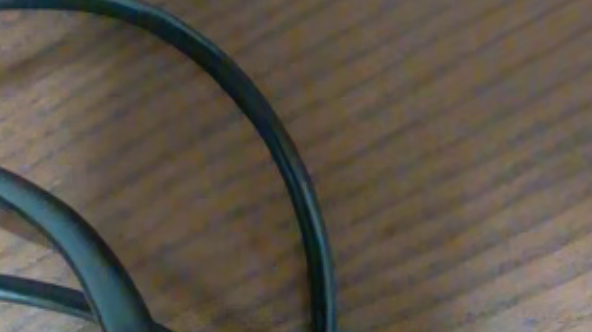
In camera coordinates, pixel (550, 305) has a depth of 5 inches.
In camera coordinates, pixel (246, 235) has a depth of 5 inches.
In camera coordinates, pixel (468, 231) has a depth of 5 inches.
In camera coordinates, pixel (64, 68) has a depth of 5 inches.
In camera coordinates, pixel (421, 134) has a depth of 5 inches.
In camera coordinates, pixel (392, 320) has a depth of 5 inches.
